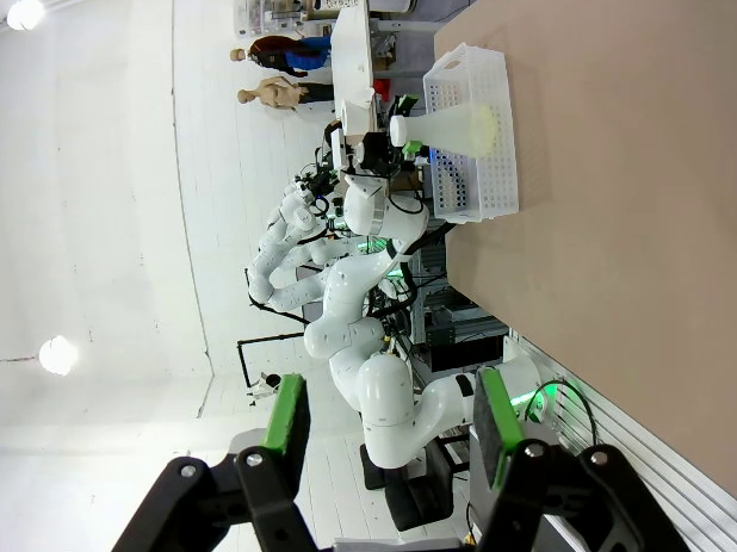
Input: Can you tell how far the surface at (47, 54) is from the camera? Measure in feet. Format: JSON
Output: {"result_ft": 11.3}
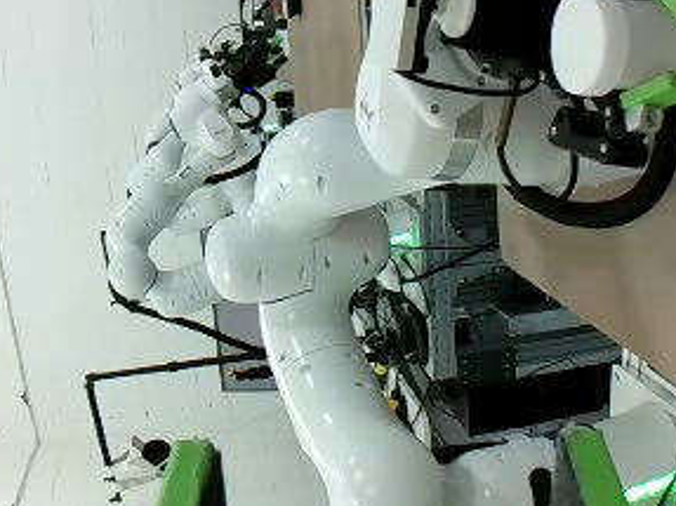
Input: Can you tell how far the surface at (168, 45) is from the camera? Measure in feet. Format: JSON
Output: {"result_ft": 14.8}
